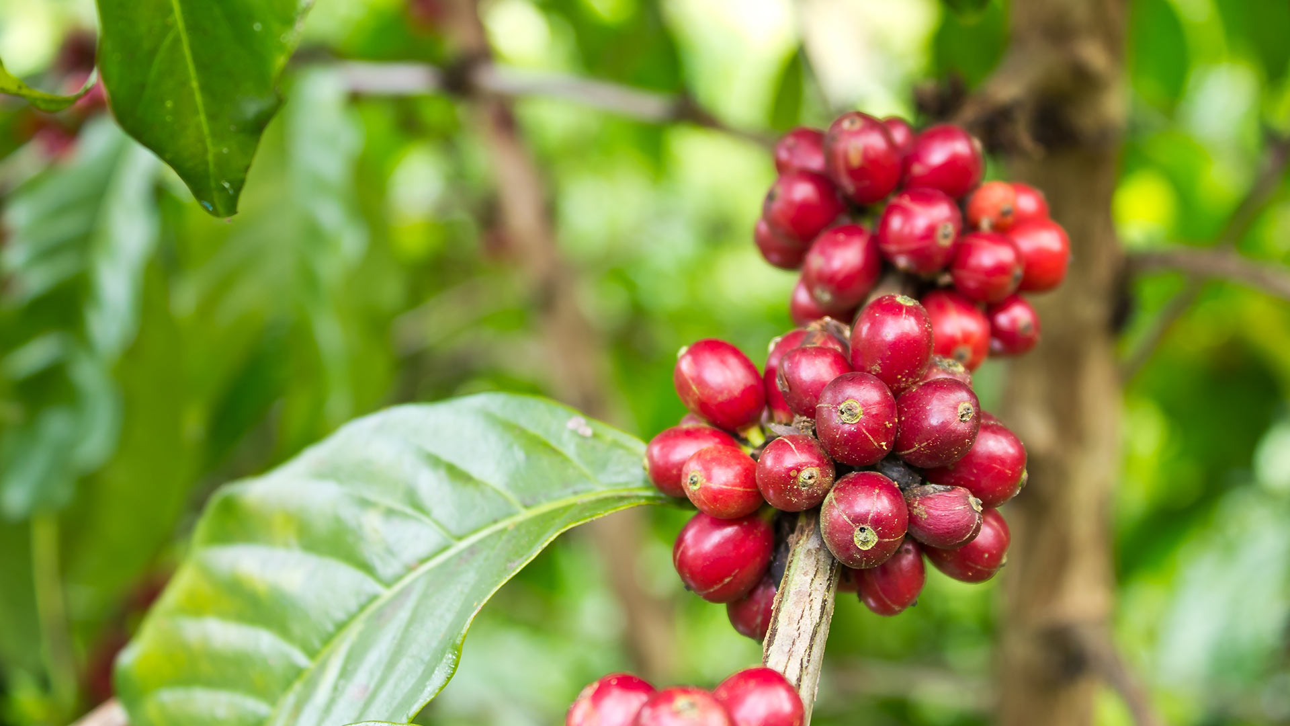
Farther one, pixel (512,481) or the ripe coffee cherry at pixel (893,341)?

Comparing pixel (512,481) with the ripe coffee cherry at pixel (893,341), the object at greater depth is pixel (512,481).

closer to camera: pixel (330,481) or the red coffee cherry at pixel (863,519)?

Measured from the camera, the closer of pixel (330,481) and the red coffee cherry at pixel (863,519) is the red coffee cherry at pixel (863,519).

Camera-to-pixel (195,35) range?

In camera coordinates, pixel (195,35) has a depth of 17.7cm.

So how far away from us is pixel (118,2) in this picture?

The camera sees pixel (118,2) at a depth of 17.1cm.

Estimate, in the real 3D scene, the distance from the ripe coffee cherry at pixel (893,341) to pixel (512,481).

Going straight from the ripe coffee cherry at pixel (893,341) to pixel (512,481) covers 7.3cm.

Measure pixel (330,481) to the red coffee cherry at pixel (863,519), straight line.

Going straight from pixel (330,481) to the red coffee cherry at pixel (863,519) covers 10.4cm.

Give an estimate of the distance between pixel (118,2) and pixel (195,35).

From pixel (118,2) to pixel (195,35) it is 1.1cm.

